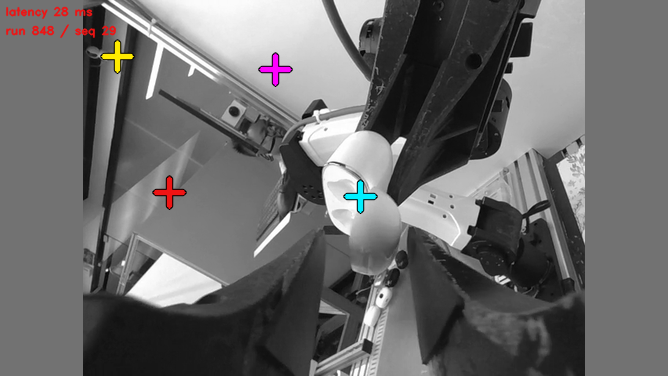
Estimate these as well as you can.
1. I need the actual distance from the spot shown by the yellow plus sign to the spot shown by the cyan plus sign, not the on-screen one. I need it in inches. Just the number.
122.6
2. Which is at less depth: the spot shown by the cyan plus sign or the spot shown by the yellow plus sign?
spot shown by the cyan plus sign
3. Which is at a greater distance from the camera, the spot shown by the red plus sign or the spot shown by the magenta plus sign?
spot shown by the red plus sign
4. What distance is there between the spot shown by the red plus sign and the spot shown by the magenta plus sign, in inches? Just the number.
132.3
